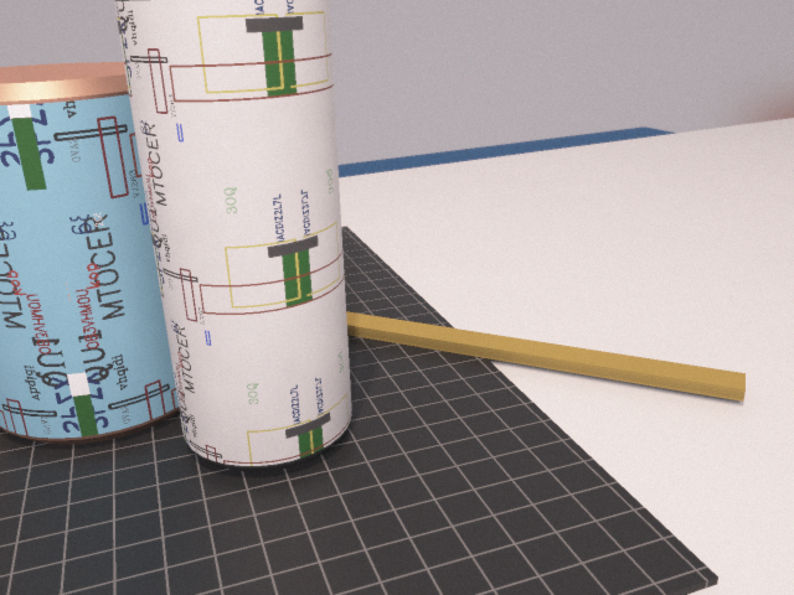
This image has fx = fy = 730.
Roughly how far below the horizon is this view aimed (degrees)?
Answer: 22
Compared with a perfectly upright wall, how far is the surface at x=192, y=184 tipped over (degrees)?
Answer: 0
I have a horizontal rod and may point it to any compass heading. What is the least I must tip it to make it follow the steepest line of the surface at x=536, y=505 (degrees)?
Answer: 0
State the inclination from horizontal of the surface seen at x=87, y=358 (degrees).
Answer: 90
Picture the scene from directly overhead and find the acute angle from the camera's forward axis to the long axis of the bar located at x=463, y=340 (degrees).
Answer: 66
